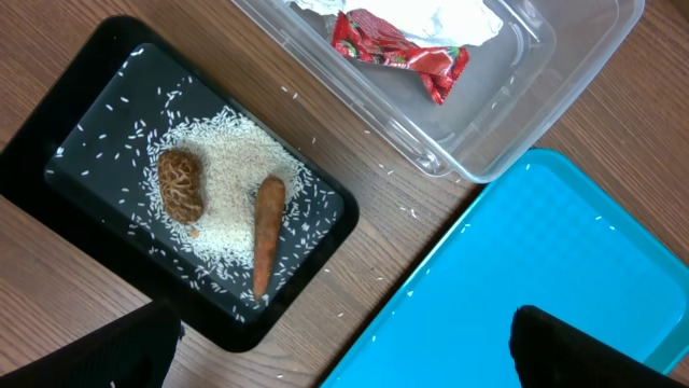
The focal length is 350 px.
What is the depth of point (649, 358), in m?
0.400
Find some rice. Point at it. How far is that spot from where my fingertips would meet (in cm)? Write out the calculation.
Where the fingertips would meet: pixel (342, 319), depth ≈ 9.5 cm
Rice: pixel (240, 155), depth ≈ 33.4 cm
Ahead = object depth − fingertip depth = 33.4 − 9.5 = 23.9 cm
Right of the fingertips ≈ -9.9 cm
Down from the fingertips ≈ -7.1 cm
Straight-line distance = √(ahead² + right² + down²) = √(23.9² + (-9.9)² + (-7.1)²) = 26.8 cm
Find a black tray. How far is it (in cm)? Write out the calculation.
Location: (70, 203)
Edge pixels: (50, 91), (304, 287)
Size in pixels = √((304 − 50)² + (287 − 91)²) = 321 px
True size ≈ 27.5 cm
Depth = focal length × true size / size in pixels = 350 × 27.5 / 321 = 30.0 cm
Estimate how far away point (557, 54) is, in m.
0.330
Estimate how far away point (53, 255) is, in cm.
33.6
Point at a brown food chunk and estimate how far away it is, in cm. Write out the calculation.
Location: (178, 163)
Edge pixels: (178, 150), (182, 223)
Size in pixels = √((182 − 178)² + (223 − 150)²) = 73 px
True size ≈ 6.7 cm
Depth = focal length × true size / size in pixels = 350 × 6.7 / 73 = 32.1 cm
